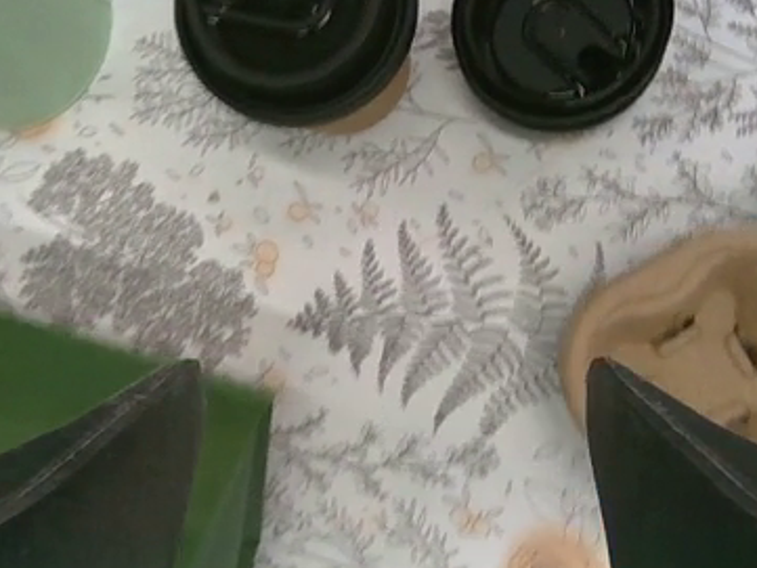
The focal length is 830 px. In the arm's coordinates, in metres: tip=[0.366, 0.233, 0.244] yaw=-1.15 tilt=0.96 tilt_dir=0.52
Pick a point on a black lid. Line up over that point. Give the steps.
Black lid: pixel (563, 7)
Where the gripper would land: (471, 356)
Gap right in the image: about 0.043 m
Gap up in the image: about 0.150 m
Image right, in the arm's axes = (cos(yaw), sin(yaw)) = (cos(-1.15), sin(-1.15)) = (0.408, -0.913)
Image up, in the arm's axes = (-sin(yaw), cos(yaw)) = (0.913, 0.408)
Move = gap right * image right + gap up * image up = 0.043 * (0.408, -0.913) + 0.150 * (0.913, 0.408) = (0.154, 0.022) m
New position = tip + move = (0.366, 0.233) + (0.154, 0.022) = (0.520, 0.255) m
Distance to move = sqrt(0.154^2 + 0.022^2) = 0.156 m
Lined up before the move (within 0.02 m)? 0.156 >= 0.02, so no
